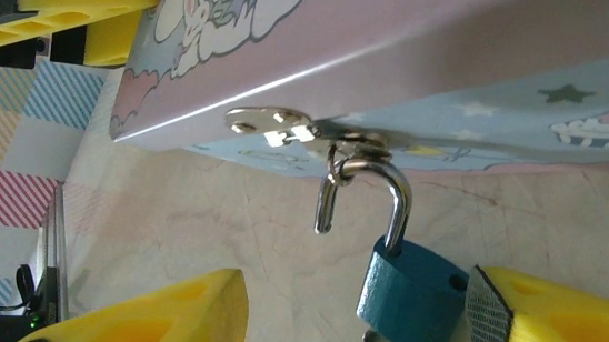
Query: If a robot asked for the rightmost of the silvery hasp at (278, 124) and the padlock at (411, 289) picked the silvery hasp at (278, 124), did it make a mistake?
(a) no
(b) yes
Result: b
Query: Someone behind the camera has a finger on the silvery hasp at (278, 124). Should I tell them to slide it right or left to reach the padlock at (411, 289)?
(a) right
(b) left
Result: a
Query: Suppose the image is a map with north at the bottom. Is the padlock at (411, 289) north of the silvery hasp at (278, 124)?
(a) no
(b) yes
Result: b
